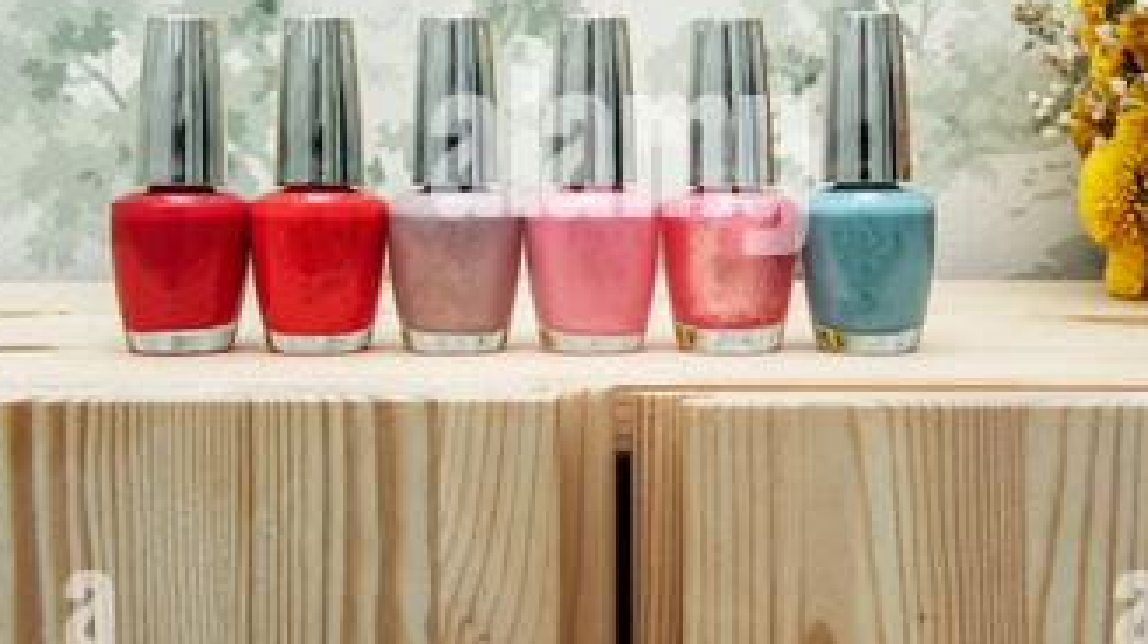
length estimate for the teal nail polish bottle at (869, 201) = 85 mm
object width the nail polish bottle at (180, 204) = 32 mm
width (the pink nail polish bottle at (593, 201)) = 29 mm
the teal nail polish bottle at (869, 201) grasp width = 30 mm
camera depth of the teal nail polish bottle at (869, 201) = 621 mm
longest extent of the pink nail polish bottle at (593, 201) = 83 mm
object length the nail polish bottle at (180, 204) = 83 mm
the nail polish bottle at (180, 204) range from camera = 618 mm
